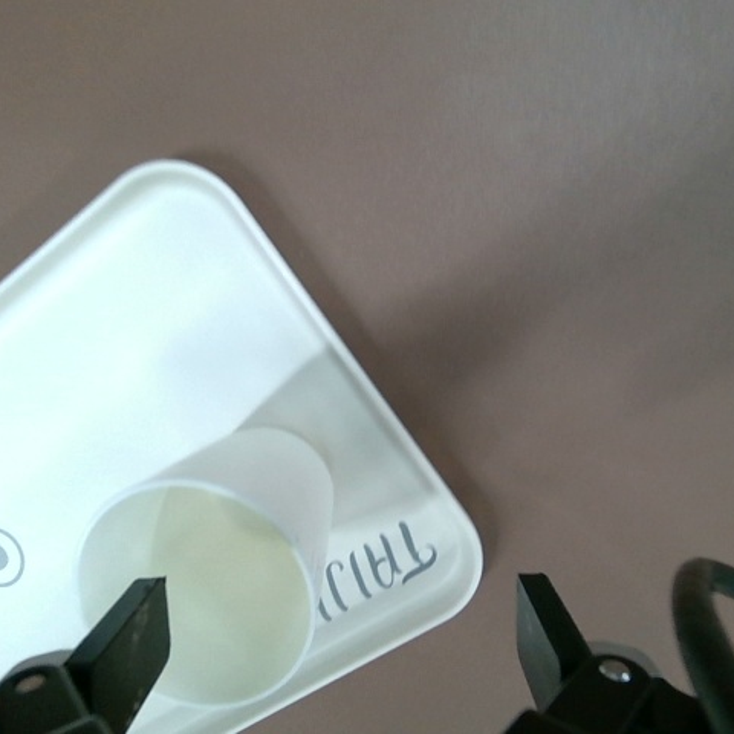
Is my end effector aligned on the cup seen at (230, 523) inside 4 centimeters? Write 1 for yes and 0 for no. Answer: 0
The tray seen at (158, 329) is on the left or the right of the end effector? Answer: left
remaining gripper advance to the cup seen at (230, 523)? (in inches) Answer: 3.1 inches
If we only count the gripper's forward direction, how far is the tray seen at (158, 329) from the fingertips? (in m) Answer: 0.092 meters
